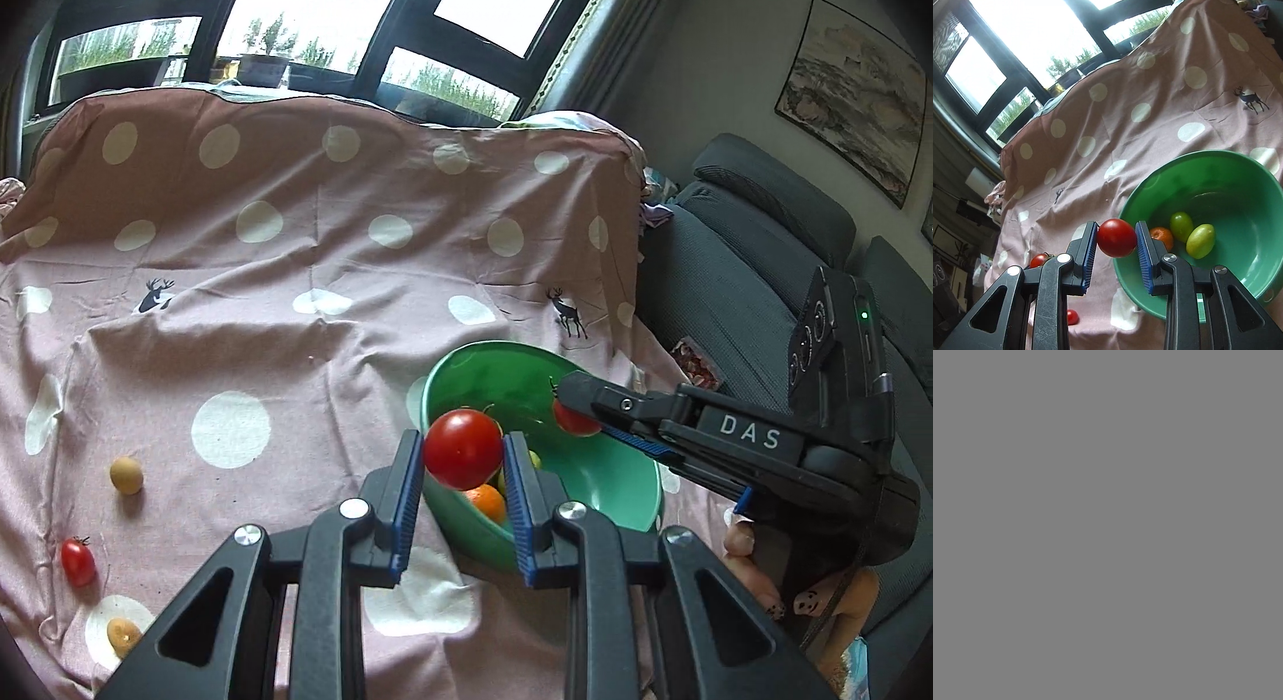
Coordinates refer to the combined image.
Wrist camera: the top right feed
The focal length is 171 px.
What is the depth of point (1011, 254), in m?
0.441
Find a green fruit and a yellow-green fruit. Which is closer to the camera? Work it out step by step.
Green fruit: at (1181, 226), depth ≈ 21.3 cm
Yellow-green fruit: at (1200, 241), depth ≈ 18.1 cm
Depths: 18.1 < 21.3
Closer: yellow-green fruit
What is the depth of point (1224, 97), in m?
0.337
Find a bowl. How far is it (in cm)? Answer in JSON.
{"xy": [1241, 213], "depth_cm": 18.7}
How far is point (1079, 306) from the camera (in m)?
0.237
